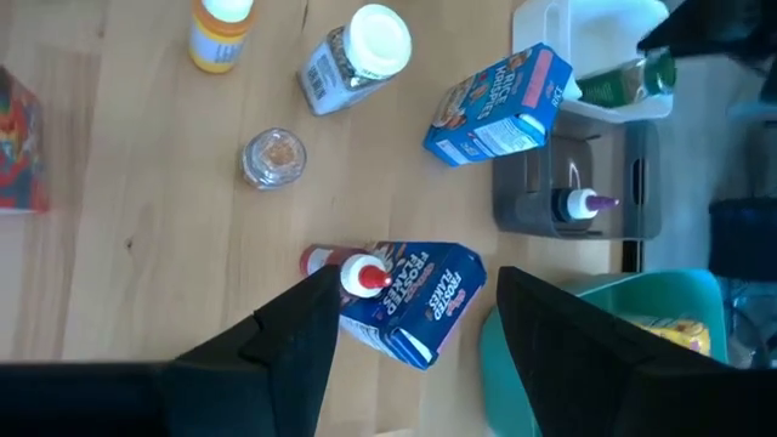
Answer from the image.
- Quick check: the blue cereal box seen at (498, 109) or the red cap seen at (373, 278), which is closer to the claw? Format: JSON
- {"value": "red cap"}
